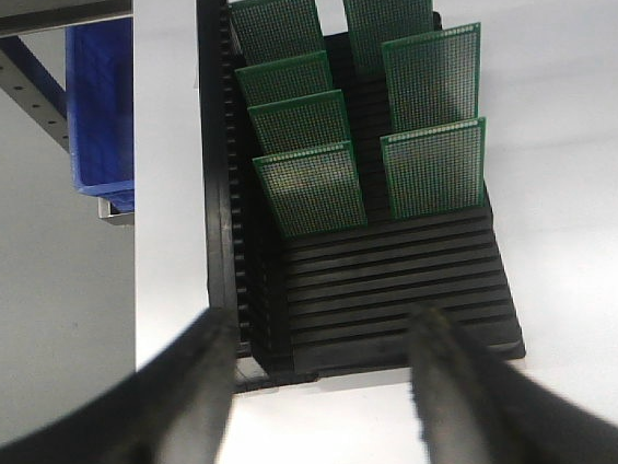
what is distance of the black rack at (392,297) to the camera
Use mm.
It's roughly 343mm from the lens.
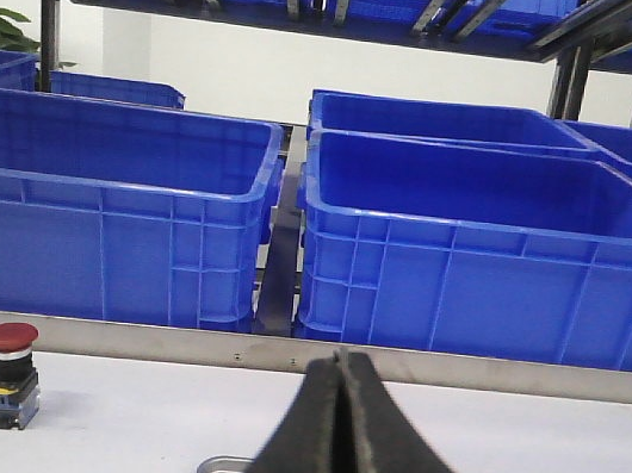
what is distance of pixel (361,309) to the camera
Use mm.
It's roughly 585mm from the lens.
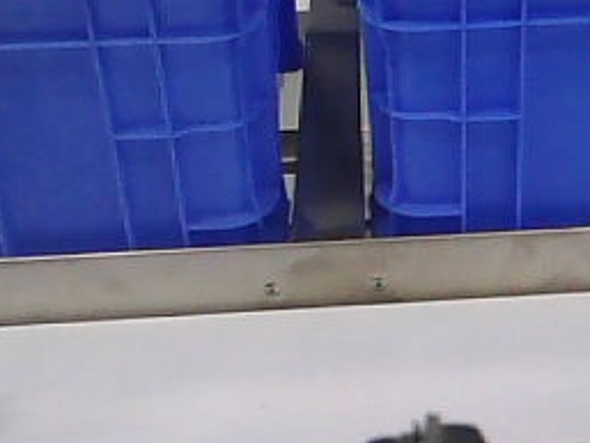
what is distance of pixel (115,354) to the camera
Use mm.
It's roughly 569mm from the lens.
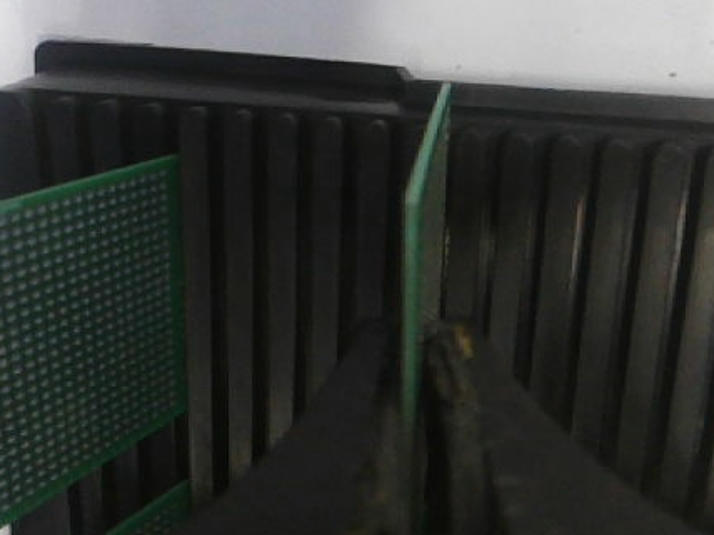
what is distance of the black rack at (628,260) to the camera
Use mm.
It's roughly 157mm from the lens.
